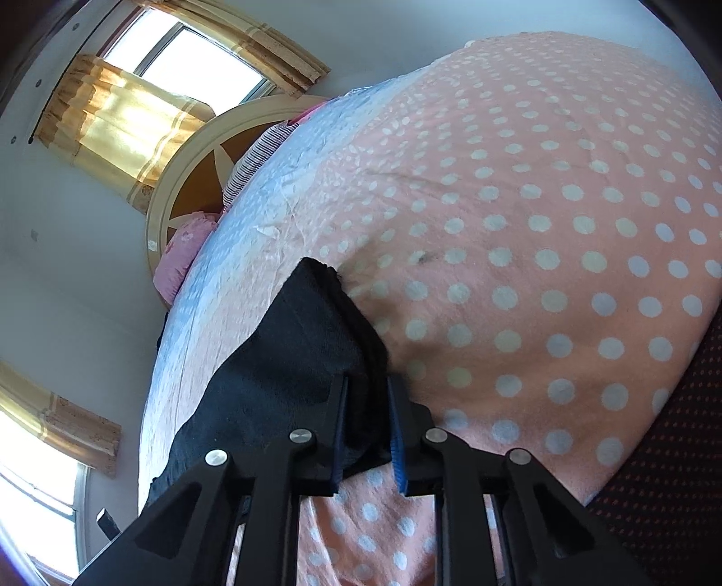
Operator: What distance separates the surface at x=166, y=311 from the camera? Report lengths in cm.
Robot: approx. 189 cm
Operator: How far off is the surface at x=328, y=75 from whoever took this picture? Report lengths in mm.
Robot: approx. 1335 mm
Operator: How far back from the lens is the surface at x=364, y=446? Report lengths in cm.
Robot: approx. 11 cm
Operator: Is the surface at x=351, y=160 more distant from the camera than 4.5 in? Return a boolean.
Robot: true
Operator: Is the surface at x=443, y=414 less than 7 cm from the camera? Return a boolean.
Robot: false
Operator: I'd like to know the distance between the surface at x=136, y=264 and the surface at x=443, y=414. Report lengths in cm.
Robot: approx. 237 cm
